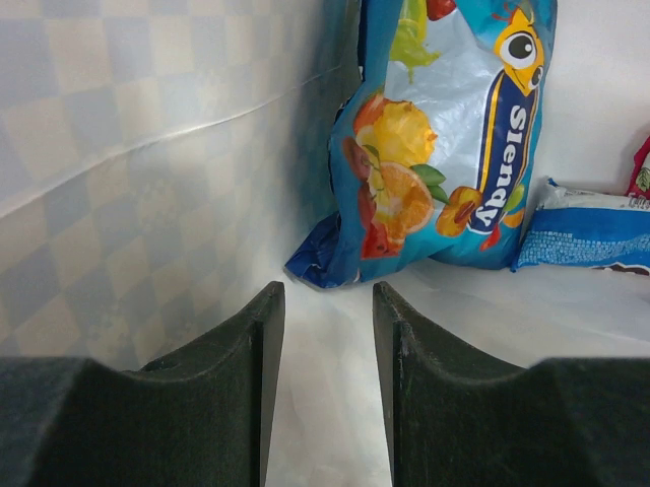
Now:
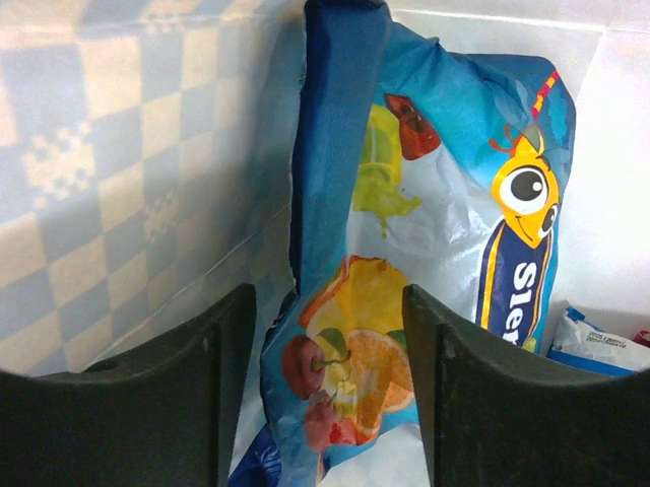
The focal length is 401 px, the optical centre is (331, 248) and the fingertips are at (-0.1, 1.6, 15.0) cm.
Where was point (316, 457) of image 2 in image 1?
[362, 231]
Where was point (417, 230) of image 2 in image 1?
[438, 77]
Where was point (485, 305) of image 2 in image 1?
[489, 138]
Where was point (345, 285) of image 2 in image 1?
[380, 120]
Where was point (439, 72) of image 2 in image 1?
out of view
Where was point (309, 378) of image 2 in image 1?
[360, 168]
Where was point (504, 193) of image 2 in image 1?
[503, 51]
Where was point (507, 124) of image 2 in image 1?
[505, 2]
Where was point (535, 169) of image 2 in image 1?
[527, 34]
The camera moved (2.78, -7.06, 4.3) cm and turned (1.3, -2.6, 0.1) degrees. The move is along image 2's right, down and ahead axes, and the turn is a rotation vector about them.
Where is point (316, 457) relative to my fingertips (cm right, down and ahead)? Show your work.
In image 1: (362, 231)
Lens distortion: small
Corrected for the turn = (362, 231) rotated by (-1.3, 2.6, -0.1) degrees = (380, 240)
Shift in y = 240 - 457 = -217 px
Pixels from centre = 240 - 248 = -8 px
Depth = (focal length * move down - pixels from centre * move ahead) / shift = (401 * (-7.06) - (-8) * 4.3) / (-217) = (-2831.06 - (-34.4)) / (-217) = -2796.66 / (-217) = 12.9 cm
Right of the camera = (x - centre x) * depth / focal length = (316 - 331) * 12.9 / 401 = -0.5 cm
Down from the camera = (y - centre y) * depth / focal length = (457 - 248) * 12.9 / 401 = 6.7 cm
Offset = (right, down, depth) - fingertips = (-0.5, 6.7, 12.9) - (-0.1, 1.6, 15.0) = (-0.4, 5.1, -2.1) cm
Between the fingers? no
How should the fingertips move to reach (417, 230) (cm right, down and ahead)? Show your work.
In image 1: (438, 77)
Lens distortion: small
Corrected for the turn = (438, 77) rotated by (-1.3, 2.6, -0.1) degrees = (456, 85)
Shift in y = 85 - 230 = -145 px
Pixels from centre = 85 - 248 = -163 px
Depth = (focal length * move down - pixels from centre * move ahead) / shift = (401 * (-7.06) - (-163) * 4.3) / (-145) = (-2831.06 - (-700.9)) / (-145) = -2130.16 / (-145) = 14.7 cm
Right of the camera = (x - centre x) * depth / focal length = (417 - 331) * 14.7 / 401 = 3.2 cm
Down from the camera = (y - centre y) * depth / focal length = (230 - 248) * 14.7 / 401 = -0.7 cm
Offset = (right, down, depth) - fingertips = (3.2, -0.7, 14.7) - (-0.1, 1.6, 15.0) = (3.3, -2.3, -0.3) cm
Between the fingers? no
